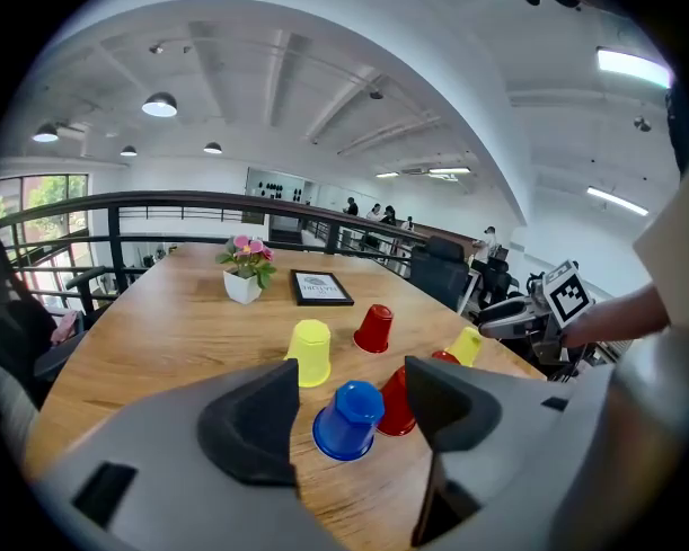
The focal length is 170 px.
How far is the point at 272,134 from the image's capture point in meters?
3.96

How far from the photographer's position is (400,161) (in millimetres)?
4496

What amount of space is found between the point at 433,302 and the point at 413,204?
18.240 feet

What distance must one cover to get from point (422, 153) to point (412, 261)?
14.214 feet

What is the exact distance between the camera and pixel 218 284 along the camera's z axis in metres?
0.39

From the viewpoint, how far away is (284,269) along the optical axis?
580mm

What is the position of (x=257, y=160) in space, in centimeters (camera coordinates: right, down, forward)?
(-272.4, -358.5, 440.7)

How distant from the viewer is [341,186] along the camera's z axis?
5578 millimetres

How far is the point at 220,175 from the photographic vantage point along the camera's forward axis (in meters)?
4.12

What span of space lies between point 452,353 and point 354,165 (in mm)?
6825

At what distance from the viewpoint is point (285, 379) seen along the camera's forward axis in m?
0.07

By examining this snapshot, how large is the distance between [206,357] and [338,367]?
205mm

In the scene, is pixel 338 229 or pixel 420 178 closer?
pixel 338 229

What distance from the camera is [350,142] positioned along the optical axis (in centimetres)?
447.8

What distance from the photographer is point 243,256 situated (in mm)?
300

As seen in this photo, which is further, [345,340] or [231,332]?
[345,340]

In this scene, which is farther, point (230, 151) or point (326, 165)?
point (326, 165)

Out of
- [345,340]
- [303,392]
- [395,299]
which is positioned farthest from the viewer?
[395,299]

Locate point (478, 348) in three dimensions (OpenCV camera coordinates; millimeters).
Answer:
(283, 156, 284)

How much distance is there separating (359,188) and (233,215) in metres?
4.29

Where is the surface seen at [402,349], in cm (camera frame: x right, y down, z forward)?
(12.0, 15.6, 32.6)

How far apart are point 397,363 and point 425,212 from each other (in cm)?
563.4

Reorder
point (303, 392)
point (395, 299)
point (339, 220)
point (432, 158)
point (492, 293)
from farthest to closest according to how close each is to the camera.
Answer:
1. point (432, 158)
2. point (492, 293)
3. point (339, 220)
4. point (395, 299)
5. point (303, 392)
